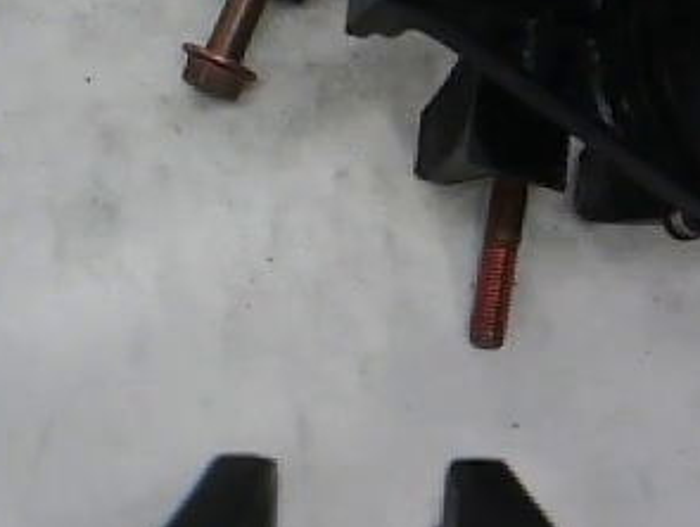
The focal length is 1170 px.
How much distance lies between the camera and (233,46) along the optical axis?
11.52 inches

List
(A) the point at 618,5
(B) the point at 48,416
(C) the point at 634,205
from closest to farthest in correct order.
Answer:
(A) the point at 618,5
(B) the point at 48,416
(C) the point at 634,205

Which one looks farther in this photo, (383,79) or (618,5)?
(383,79)

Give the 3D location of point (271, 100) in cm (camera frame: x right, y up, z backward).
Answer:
(-2.1, 4.3, -30.8)

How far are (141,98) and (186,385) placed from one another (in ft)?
0.243

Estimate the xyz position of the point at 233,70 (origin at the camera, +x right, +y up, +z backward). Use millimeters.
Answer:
(-29, 49, -292)

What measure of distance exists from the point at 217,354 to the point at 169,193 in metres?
0.042

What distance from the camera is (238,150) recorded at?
30.1 cm

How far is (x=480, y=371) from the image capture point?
1.004 ft

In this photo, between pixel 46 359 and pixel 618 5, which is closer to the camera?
pixel 618 5

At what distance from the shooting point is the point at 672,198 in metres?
0.238

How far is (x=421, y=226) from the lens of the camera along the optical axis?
12.27 inches

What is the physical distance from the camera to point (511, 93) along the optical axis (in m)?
0.249

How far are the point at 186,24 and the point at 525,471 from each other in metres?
0.146

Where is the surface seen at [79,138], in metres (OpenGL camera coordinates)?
(-0.067, 0.031, -0.288)

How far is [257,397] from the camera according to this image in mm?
286

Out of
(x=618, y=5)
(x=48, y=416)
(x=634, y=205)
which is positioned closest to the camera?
(x=618, y=5)

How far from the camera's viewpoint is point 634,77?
0.749 feet

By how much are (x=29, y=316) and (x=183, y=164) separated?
0.177 ft

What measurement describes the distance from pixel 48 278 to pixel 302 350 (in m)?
0.064

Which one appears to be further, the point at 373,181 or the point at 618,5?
the point at 373,181

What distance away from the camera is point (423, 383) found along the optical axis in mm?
300

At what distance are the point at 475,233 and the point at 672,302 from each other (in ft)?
0.201
